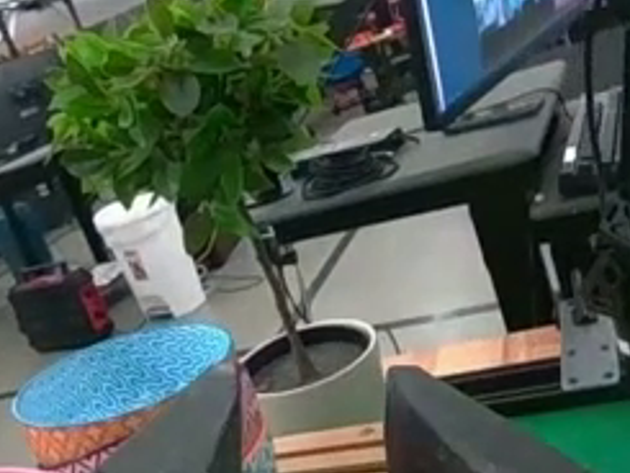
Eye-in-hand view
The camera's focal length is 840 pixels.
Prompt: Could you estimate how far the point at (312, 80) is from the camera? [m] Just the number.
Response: 0.605

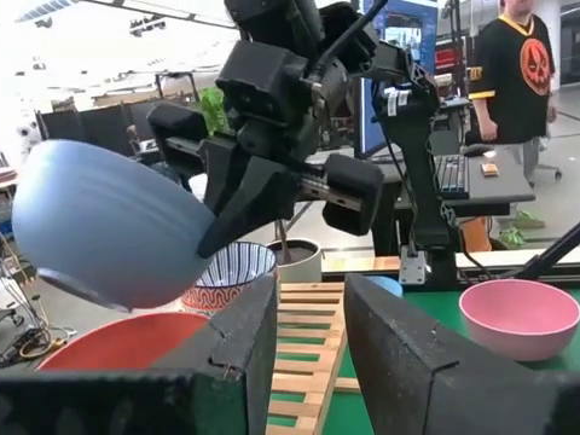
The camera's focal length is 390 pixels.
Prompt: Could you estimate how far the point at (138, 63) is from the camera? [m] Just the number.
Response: 4.676

